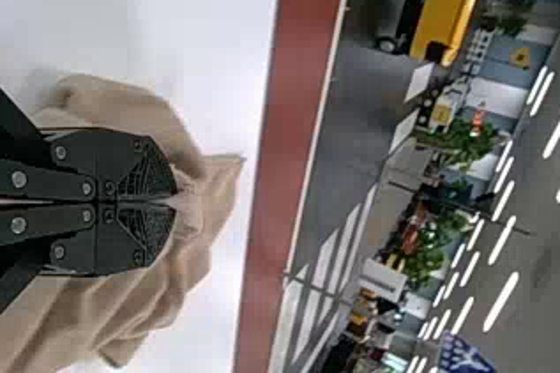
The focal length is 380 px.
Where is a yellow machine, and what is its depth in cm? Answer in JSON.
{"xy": [430, 46], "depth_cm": 354.6}
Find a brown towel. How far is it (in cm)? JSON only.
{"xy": [73, 320], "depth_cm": 34.1}
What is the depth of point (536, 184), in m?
7.441
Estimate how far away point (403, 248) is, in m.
10.894
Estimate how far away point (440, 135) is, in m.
8.467
